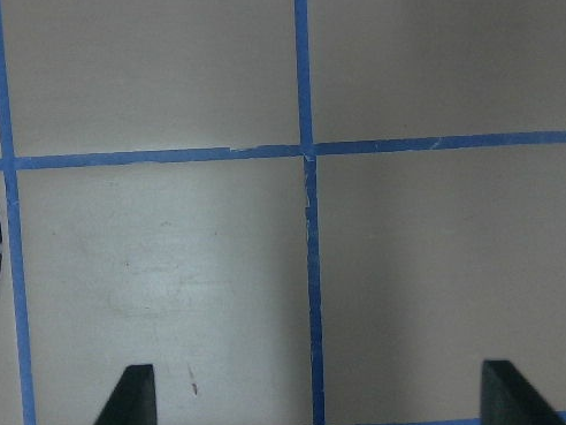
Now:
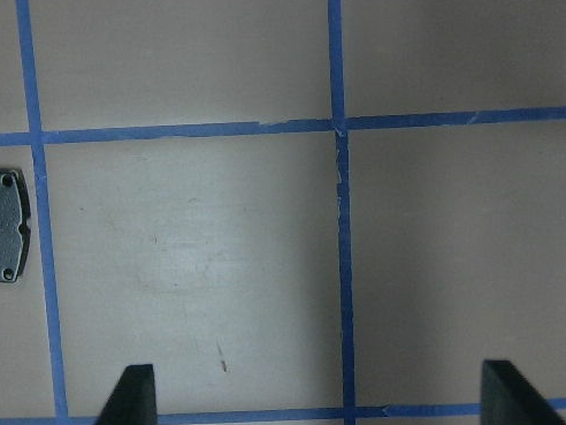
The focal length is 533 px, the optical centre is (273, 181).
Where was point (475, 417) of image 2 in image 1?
out of view
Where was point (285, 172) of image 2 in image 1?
[255, 196]
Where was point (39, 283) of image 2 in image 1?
[10, 309]
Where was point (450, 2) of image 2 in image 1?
[412, 34]
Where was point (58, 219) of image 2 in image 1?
[29, 244]
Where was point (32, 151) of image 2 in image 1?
[5, 177]
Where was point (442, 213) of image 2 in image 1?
[407, 236]
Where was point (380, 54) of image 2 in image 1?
[346, 83]
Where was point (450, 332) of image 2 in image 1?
[417, 351]
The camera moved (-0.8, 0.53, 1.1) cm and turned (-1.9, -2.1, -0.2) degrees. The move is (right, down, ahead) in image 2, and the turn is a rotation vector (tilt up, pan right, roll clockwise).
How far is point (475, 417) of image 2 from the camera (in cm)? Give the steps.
In image 1: out of view, so can't triangulate
Estimated depth ≈ 44.6 cm
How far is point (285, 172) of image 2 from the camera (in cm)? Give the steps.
In image 1: (255, 196)
Lens distortion: small
Without the rotation = (255, 196) rotated by (1.9, 2.1, 0.2) degrees = (275, 178)
Parallax in x = 275 − 285 = -10 px
Pixels from centre = 275 − 273 = 2 px
Depth = (focal length × move right − pixels from centre × move ahead) ÷ parallax = (533 × (-0.8) − 2 × 1.1) ÷ (-10) = (-426.4 − 2.2) ÷ (-10) = -428.6 ÷ (-10) = 42.9 cm
